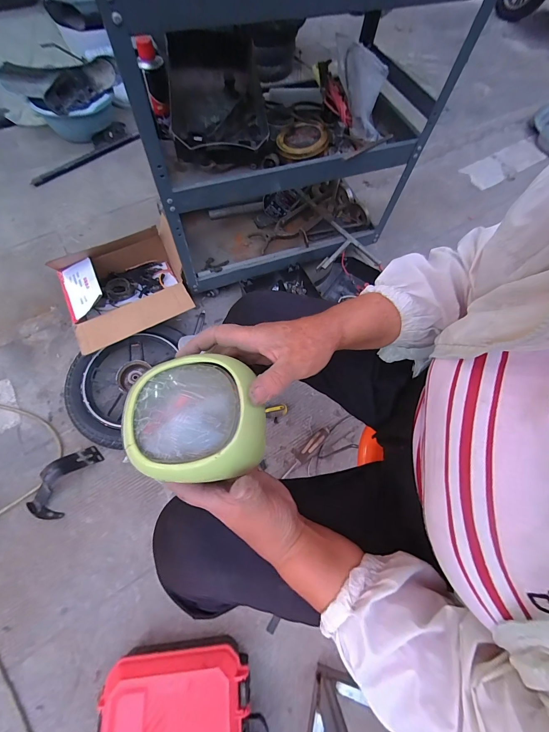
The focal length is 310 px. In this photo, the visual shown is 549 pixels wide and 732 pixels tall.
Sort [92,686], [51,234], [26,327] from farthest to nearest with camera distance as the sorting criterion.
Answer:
[51,234] > [26,327] > [92,686]

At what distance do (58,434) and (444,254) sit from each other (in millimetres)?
989

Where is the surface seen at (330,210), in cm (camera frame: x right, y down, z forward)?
(18.9, -54.0, 98.9)

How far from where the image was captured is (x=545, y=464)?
0.664 ft

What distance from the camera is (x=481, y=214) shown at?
1.230 meters

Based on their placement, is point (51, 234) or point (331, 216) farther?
point (51, 234)

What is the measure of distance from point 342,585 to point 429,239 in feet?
4.470

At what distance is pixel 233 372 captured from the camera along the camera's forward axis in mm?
268

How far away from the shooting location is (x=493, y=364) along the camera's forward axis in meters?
0.239

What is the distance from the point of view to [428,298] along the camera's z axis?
31.4 cm

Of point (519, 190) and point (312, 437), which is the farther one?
point (519, 190)

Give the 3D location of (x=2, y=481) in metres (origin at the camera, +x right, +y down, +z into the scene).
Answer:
(-0.696, 0.285, 0.802)

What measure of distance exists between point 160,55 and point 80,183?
81.5cm

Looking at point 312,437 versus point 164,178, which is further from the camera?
point 312,437

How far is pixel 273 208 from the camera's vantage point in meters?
1.052

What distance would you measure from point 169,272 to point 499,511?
3.504 ft

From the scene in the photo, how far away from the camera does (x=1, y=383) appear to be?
35.24 inches

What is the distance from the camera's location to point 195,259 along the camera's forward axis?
97.4 cm

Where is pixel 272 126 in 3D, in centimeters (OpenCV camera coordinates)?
(-0.5, -62.3, 72.3)

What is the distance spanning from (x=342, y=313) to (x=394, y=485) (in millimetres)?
239

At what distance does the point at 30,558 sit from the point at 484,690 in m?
0.907

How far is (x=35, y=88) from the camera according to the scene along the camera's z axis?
113.6 cm

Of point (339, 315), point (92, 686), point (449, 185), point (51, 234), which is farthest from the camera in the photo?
point (449, 185)
